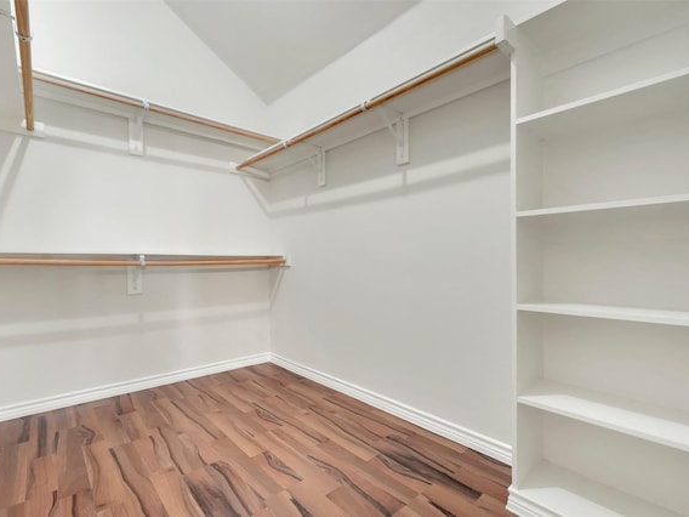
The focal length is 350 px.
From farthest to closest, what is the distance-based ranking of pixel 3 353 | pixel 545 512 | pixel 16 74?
pixel 3 353
pixel 16 74
pixel 545 512

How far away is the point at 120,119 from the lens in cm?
233

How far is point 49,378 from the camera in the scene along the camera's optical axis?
2118mm

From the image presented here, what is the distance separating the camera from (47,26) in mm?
2084

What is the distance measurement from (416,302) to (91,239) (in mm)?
2046

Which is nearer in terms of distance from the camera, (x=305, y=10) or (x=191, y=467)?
(x=191, y=467)

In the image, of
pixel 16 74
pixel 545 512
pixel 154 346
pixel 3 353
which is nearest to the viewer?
pixel 545 512

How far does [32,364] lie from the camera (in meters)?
2.07

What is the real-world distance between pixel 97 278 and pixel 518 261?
2441mm

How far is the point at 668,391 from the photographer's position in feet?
3.54

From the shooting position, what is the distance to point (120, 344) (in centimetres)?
235

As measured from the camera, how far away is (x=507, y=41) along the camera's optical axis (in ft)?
3.81

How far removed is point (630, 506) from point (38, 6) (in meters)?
3.64

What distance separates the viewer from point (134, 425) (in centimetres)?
189

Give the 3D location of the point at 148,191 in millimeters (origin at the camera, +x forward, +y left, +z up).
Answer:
(2448, 1356, 468)

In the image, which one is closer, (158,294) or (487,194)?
(487,194)

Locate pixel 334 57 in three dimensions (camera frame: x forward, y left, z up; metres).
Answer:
(2.34, 0.07, 1.36)

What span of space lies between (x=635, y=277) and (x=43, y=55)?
316 centimetres

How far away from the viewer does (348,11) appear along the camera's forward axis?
2014 mm

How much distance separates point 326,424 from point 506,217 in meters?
1.37

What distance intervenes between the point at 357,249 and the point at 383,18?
1331 mm

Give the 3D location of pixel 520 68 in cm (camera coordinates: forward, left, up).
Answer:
(123, -64, 68)

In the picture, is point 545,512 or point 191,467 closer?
point 545,512
